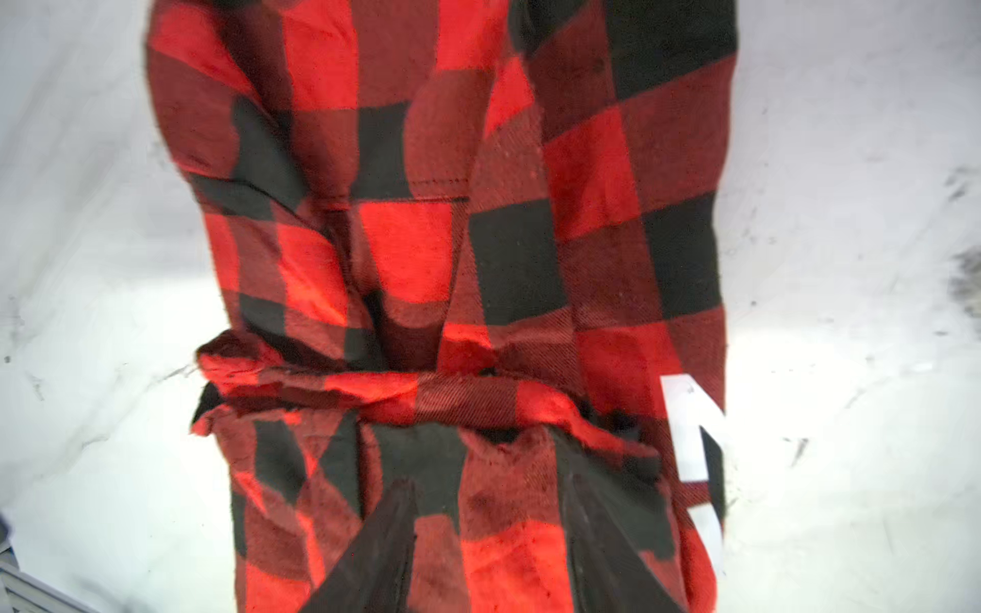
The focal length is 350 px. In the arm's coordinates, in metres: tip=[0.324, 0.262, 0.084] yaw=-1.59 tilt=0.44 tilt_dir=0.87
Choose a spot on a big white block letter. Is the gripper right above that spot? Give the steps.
Big white block letter: at (690, 435)
Going straight down, the gripper lands at: (510, 433)
Offset right in the picture ≈ 0.061 m
Offset up in the picture ≈ -0.003 m
Picture right, in the arm's axes = (cos(yaw), sin(yaw)) = (cos(-1.59), sin(-1.59)) = (-0.019, -1.000)
Picture up, in the arm's axes = (-sin(yaw), cos(yaw)) = (1.000, -0.019)
Move = offset right × picture right + offset up × picture up = 0.061 × (-0.019, -1.000) + (-0.003) × (1.000, -0.019) = (-0.004, -0.061) m
Target = tip + move = (0.324, 0.262) + (-0.004, -0.061) = (0.320, 0.201) m
Distance to move = √((-0.004)² + (-0.061)²) = 0.061 m
Lined up (within 0.02 m)? 0.061 ≥ 0.02, so no
